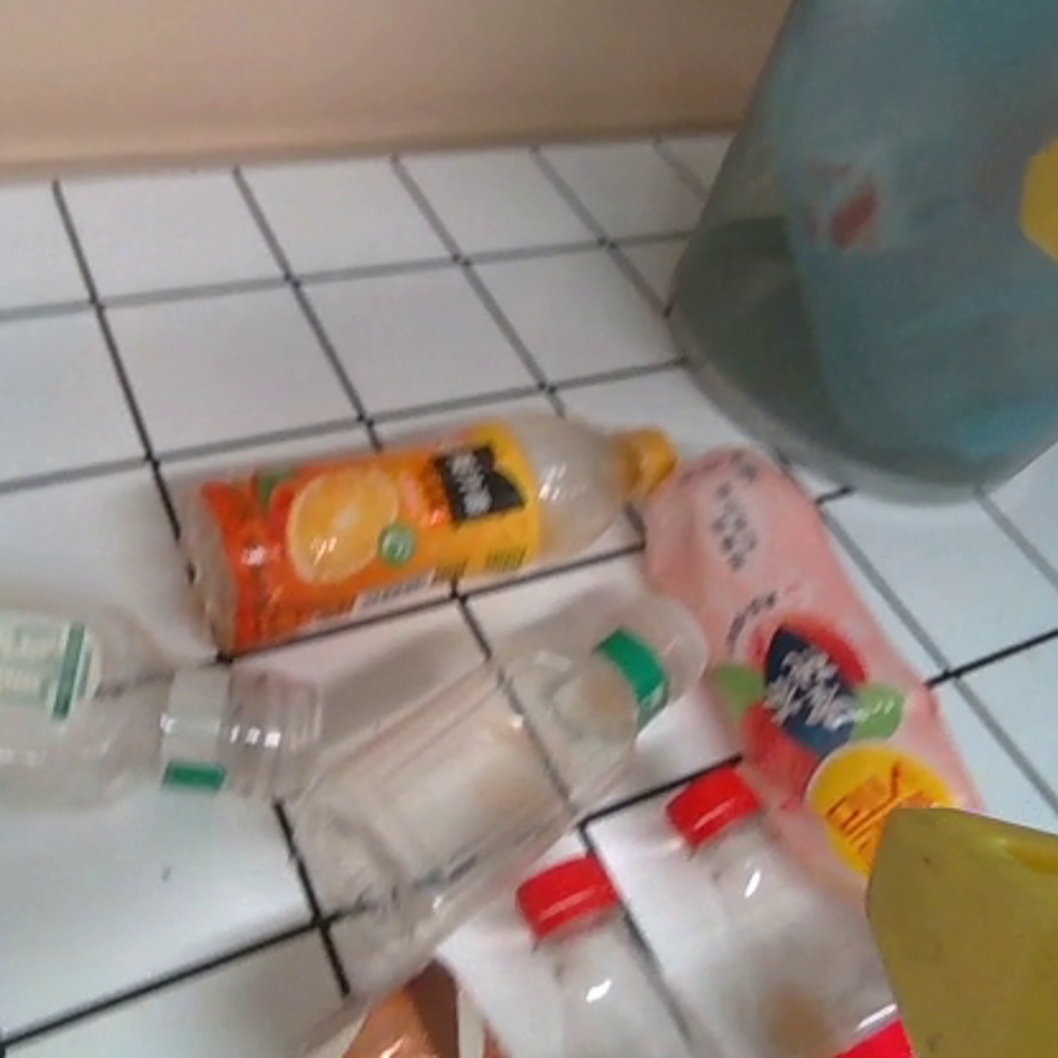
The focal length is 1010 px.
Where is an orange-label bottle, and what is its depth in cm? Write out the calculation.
Position in the image: (327, 539)
Edge pixels: (359, 456), (390, 595)
Apparent size = sqrt((390 - 359)^2 + (595 - 456)^2) = 142 px
Physical size: about 5.2 cm
Depth = focal length * physical size / apparent size = 1010 * 5.2 / 142 = 37.0 cm
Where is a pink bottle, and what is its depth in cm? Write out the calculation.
Position in the image: (832, 717)
Edge pixels: (720, 705), (875, 623)
Apparent size = sqrt((875 - 720)^2 + (705 - 623)^2) = 175 px
Physical size: about 6.3 cm
Depth = focal length * physical size / apparent size = 1010 * 6.3 / 175 = 36.4 cm
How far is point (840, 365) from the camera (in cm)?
46.9
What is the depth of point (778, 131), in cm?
46.1
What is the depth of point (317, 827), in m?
0.31
